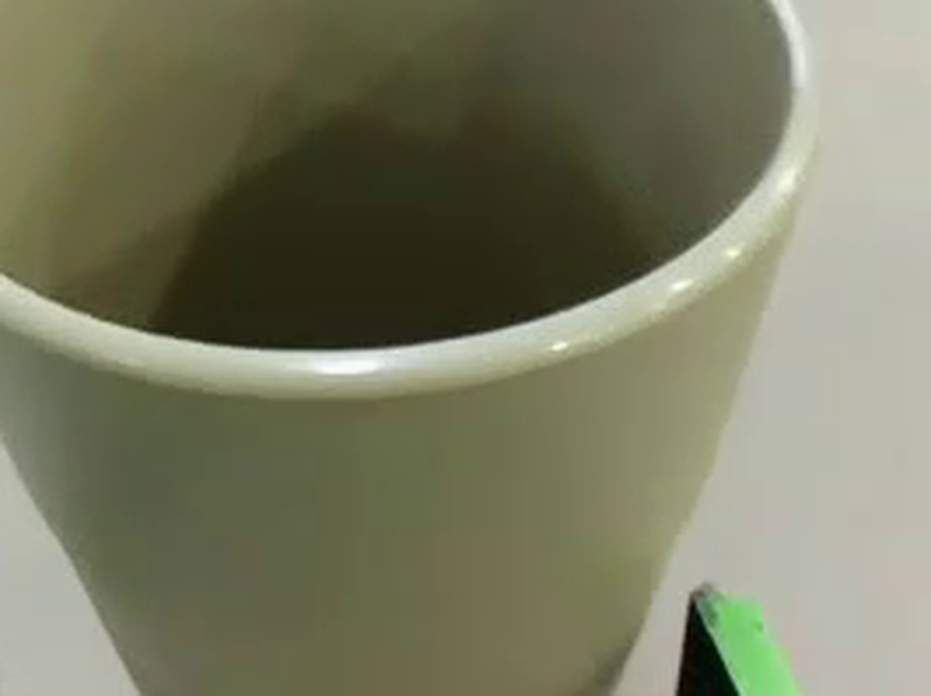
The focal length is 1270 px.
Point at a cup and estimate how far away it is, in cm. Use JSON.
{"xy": [351, 414], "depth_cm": 8.2}
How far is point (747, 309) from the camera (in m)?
0.10
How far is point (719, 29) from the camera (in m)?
0.12
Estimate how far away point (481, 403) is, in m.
0.08
